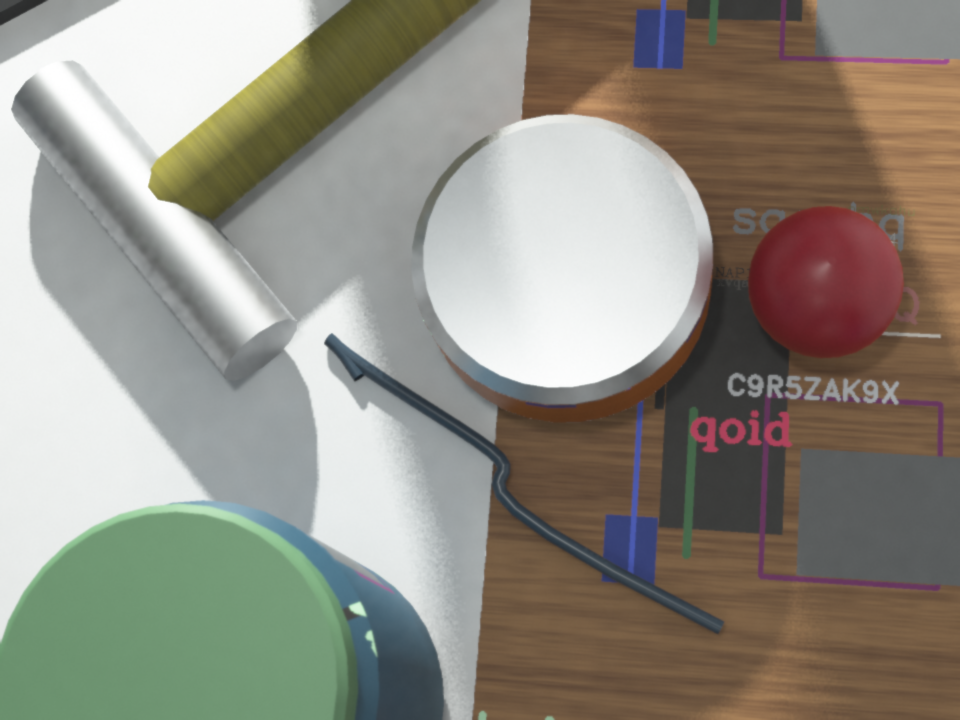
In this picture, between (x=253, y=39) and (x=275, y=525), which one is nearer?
(x=275, y=525)

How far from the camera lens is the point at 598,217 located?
45.7 cm

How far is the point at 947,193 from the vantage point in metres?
0.484

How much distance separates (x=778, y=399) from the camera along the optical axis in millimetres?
476

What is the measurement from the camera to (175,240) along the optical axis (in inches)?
18.86

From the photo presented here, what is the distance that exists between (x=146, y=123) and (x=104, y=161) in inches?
1.37

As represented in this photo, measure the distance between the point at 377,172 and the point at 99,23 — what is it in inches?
4.20

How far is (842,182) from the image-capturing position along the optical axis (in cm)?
48.8

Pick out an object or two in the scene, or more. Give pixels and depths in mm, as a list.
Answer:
- ball (825, 282): 439 mm
- hammer (218, 166): 486 mm

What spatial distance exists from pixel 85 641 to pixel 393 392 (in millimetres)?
157

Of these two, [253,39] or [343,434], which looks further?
[253,39]

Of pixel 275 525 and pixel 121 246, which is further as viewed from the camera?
pixel 121 246

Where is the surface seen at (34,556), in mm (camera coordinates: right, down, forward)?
(-133, 59, 490)

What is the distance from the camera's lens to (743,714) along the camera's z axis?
457mm

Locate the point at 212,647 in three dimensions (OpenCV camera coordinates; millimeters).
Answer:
(-56, 61, 345)

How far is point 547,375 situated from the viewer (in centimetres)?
44.8

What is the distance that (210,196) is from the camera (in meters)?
0.488

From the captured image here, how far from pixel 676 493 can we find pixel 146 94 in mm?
210
